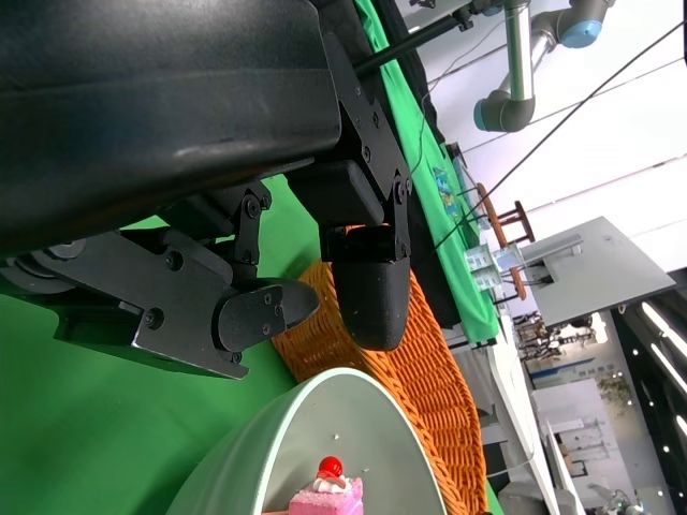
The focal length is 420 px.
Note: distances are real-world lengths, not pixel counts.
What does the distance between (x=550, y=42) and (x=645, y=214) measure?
946 mm

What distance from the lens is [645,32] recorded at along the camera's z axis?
1613 mm

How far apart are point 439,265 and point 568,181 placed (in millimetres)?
1241

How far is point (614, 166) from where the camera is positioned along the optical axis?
1.81m

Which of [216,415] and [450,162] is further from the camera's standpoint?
[450,162]

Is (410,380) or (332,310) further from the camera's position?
(410,380)

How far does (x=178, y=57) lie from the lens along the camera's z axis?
0.06 m

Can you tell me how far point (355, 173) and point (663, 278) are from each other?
4.486ft

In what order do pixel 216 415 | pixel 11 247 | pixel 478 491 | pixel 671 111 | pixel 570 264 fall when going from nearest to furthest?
pixel 11 247, pixel 216 415, pixel 478 491, pixel 570 264, pixel 671 111

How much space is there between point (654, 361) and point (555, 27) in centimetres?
499.4

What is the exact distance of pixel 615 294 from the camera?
1.20 meters

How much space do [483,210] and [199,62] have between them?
1.31 meters

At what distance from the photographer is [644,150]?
1.77 metres

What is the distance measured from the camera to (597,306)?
119.7 centimetres

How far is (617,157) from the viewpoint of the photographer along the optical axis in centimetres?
179.8

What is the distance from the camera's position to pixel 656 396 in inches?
197.83

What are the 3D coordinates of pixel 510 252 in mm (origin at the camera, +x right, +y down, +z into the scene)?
(373, -14, 980)

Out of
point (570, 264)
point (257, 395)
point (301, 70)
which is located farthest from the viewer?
point (570, 264)

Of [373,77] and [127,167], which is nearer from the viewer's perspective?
[127,167]

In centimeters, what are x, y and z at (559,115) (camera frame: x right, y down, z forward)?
(90.3, -62.0, 179.9)

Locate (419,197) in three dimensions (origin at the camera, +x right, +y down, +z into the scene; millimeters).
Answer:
(146, -131, 906)

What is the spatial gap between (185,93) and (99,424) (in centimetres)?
18.6

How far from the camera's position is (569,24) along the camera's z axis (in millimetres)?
1392
